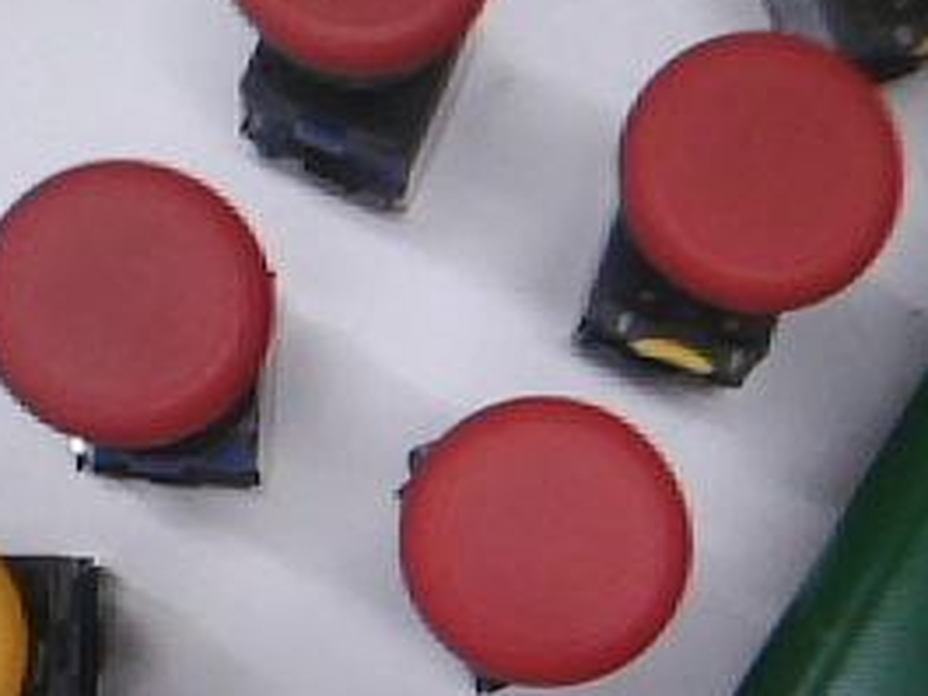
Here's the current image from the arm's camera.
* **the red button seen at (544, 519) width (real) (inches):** 1.5
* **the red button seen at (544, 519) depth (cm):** 22.2
